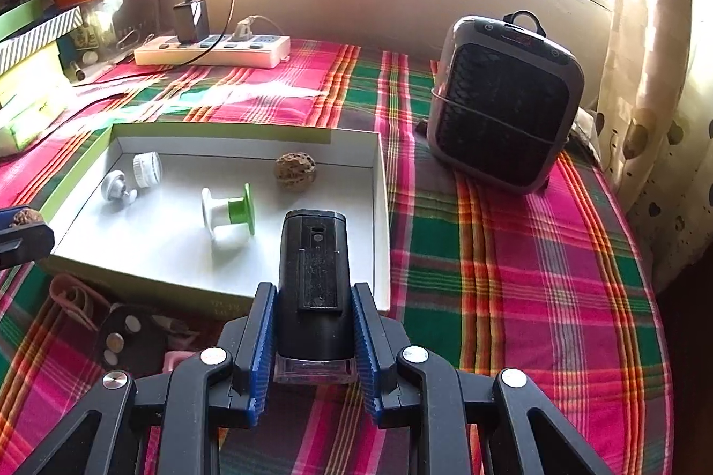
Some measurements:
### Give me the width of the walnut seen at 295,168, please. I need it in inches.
1 in

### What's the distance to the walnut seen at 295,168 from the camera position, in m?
0.23 m

